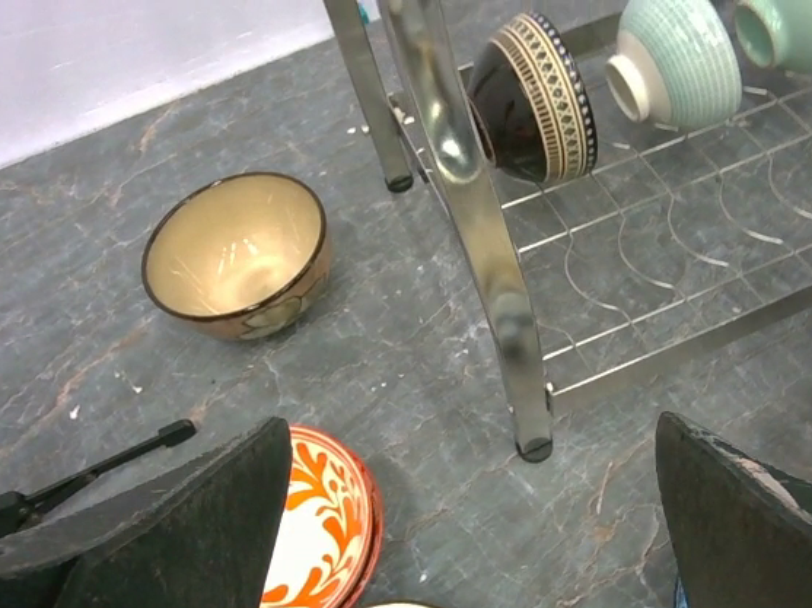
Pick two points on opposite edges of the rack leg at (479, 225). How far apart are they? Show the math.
Actual size ≈ 1.8 cm
Endpoints: (458, 232), (502, 219)
Size in the image = √((502 − 458)² + (232 − 219)²) = 46 px
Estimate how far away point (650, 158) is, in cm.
50.8
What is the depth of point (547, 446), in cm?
39.1
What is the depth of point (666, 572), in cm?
35.0
